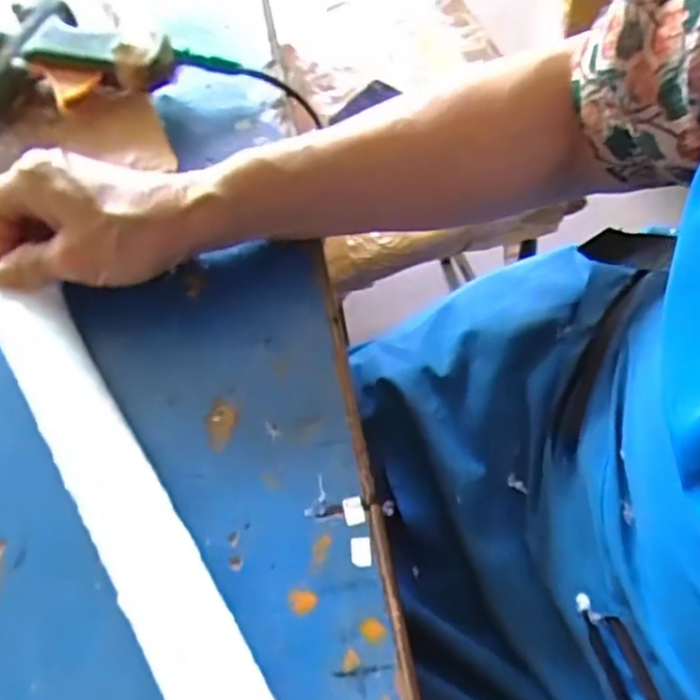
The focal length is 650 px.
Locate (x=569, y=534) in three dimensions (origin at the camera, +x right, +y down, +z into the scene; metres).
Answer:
(0.106, 0.089, 0.302)

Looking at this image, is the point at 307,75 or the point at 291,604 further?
the point at 307,75

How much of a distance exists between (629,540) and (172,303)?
254 mm

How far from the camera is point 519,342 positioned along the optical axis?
1.223 feet

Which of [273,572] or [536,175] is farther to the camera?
[536,175]

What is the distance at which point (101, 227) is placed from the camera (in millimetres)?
308

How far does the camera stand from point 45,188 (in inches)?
12.36

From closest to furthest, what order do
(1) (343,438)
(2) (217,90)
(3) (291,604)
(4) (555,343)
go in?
1. (3) (291,604)
2. (1) (343,438)
3. (4) (555,343)
4. (2) (217,90)

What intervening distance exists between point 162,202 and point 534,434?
0.228 m

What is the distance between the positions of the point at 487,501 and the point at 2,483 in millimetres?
242

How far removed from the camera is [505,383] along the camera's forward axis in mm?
369

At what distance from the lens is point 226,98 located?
0.433 m

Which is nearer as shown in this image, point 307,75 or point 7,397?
point 7,397

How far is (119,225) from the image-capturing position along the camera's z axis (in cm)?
30.9

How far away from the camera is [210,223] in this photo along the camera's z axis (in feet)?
1.052

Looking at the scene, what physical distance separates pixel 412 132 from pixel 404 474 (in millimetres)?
184

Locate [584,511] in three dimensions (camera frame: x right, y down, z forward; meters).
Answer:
(0.111, 0.077, 0.297)

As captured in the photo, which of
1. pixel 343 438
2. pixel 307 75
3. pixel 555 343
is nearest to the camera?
pixel 343 438

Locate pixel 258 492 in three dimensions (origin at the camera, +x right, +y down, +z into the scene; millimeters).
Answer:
(-42, 67, 301)

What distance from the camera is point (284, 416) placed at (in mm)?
319

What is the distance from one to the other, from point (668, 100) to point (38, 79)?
363 mm

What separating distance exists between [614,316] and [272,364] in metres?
0.185

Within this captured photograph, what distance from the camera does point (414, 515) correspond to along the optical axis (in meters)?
0.364
